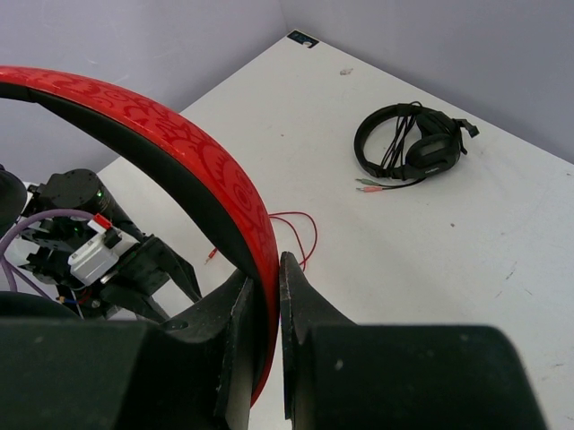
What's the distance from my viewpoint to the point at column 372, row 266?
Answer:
~58.1 cm
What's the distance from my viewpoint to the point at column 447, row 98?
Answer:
~72.3 cm
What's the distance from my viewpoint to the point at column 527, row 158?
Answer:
~60.5 cm
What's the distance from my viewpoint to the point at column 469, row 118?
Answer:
~68.1 cm
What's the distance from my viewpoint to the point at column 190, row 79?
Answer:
~93.9 cm
